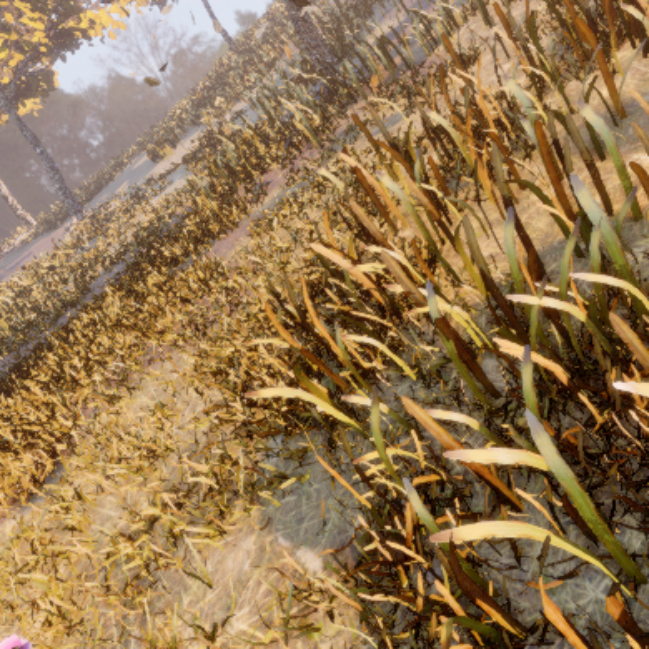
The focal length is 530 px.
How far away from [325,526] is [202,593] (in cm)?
126

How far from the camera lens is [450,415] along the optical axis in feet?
9.66

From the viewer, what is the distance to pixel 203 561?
15.2 feet

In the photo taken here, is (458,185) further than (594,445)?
Yes

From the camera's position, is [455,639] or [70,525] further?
[70,525]

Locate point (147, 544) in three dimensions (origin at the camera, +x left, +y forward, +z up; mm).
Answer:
(1702, 5363, -2158)

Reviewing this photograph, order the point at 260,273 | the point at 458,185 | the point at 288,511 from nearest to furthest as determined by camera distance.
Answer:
the point at 288,511 → the point at 458,185 → the point at 260,273

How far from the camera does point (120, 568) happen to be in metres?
5.37

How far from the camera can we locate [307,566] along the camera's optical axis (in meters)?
3.78

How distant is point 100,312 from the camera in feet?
38.1

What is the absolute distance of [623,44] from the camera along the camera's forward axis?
6400 mm

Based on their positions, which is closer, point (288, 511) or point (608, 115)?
point (288, 511)

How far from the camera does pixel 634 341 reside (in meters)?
2.14

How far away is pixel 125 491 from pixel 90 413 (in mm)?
2581

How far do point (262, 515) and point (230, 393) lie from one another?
1.69 m

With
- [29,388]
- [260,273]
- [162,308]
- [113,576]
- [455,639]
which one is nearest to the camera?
[455,639]

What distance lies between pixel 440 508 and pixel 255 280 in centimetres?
504

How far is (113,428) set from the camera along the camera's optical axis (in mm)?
7725

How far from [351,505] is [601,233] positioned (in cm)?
249

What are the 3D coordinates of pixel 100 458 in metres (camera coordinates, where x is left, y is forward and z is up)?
(2.67, 6.73, -1.63)

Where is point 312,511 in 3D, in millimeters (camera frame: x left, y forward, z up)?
(80, 4127, -1452)

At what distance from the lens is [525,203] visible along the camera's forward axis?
5115 millimetres

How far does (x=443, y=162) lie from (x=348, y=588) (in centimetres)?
532
